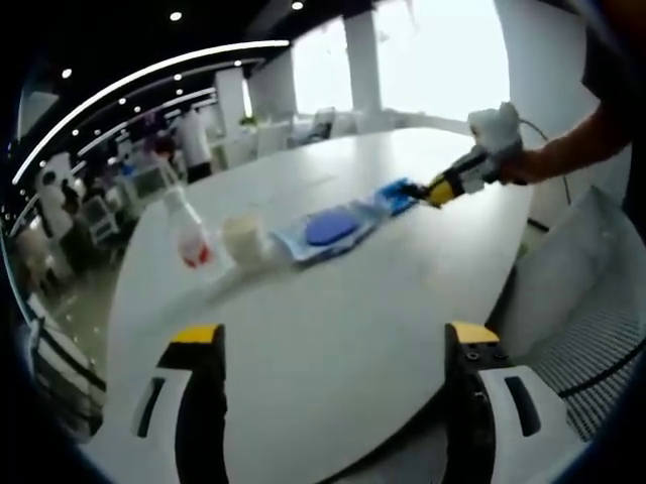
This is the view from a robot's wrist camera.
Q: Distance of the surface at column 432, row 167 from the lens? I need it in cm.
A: 72.5 centimetres
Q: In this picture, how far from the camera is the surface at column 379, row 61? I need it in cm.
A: 213.1 centimetres
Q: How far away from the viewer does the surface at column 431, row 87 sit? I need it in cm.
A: 186.4 centimetres
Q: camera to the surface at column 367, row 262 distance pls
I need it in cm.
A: 34.1 centimetres
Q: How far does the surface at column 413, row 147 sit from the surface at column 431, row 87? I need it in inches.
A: 67.0 inches
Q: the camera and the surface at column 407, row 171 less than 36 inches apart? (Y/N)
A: Y
